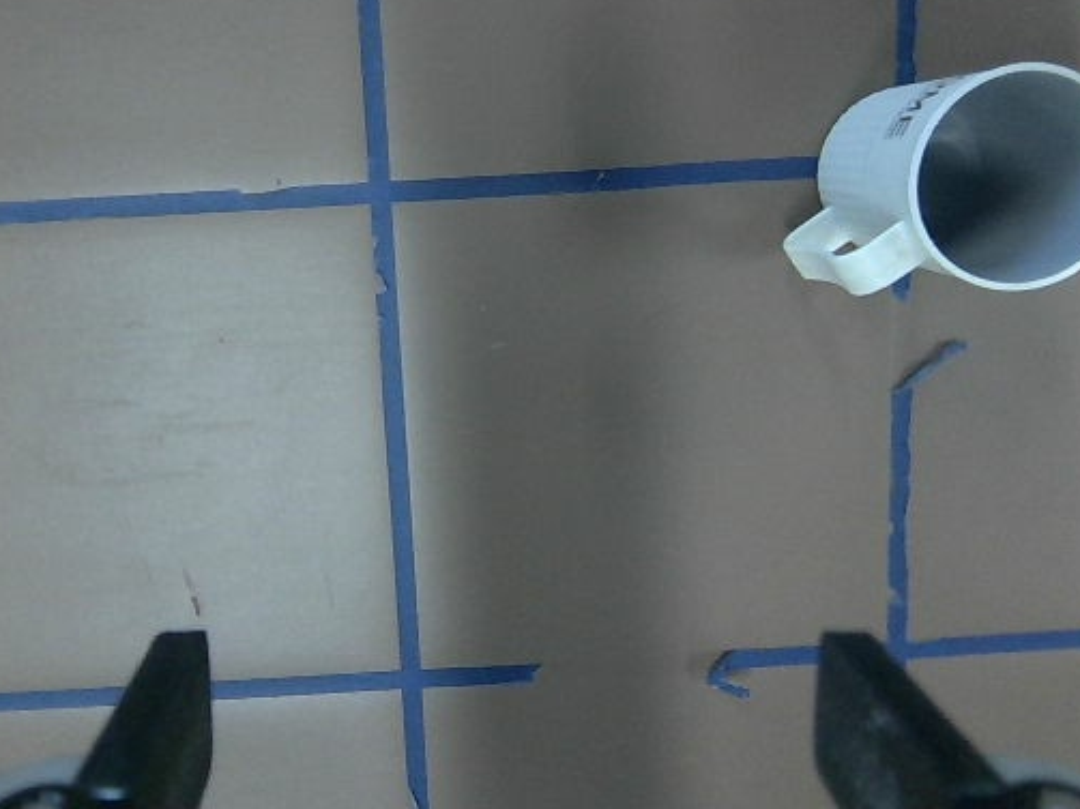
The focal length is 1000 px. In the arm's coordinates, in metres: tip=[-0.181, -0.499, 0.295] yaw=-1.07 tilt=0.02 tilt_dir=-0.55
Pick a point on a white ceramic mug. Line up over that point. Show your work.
White ceramic mug: at (969, 177)
Going straight down, the gripper lands at: (450, 353)
Offset right in the picture ≈ 0.237 m
Offset up in the picture ≈ 0.078 m
Picture right, in the arm's axes = (cos(yaw), sin(yaw)) = (cos(-1.07), sin(-1.07)) = (0.480, -0.877)
Picture up, in the arm's axes = (-sin(yaw), cos(yaw)) = (0.877, 0.480)
Move = offset right × picture right + offset up × picture up = 0.237 × (0.480, -0.877) + 0.078 × (0.877, 0.480) = (0.182, -0.170) m
Goal = tip + move = (-0.181, -0.499) + (0.182, -0.170) = (0.001, -0.669) m
Distance to move = √(0.182² + (-0.170)²) = 0.249 m
Lined up to begin with (within 0.02 m)? 0.249 ≥ 0.02, so no
